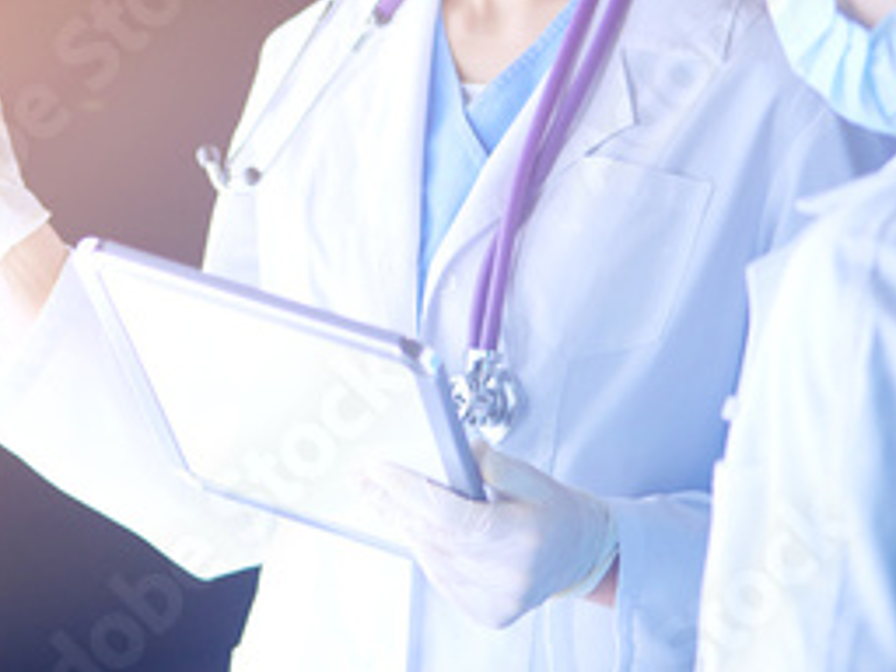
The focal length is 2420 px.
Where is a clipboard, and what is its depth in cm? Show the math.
Position in the image: (274, 393)
Endpoints: (75, 267), (481, 498)
Size in pixels = sqrt((481 - 75)^2 + (498 - 267)^2) = 467 px
Real size: about 24.3 cm
Depth = focal length * real size / size in pixels = 2420 * 24.3 / 467 = 125.9 cm
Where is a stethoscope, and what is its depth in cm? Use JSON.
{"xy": [533, 162], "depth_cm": 133.8}
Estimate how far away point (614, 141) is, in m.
1.340
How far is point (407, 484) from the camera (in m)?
1.242
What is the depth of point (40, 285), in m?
1.466
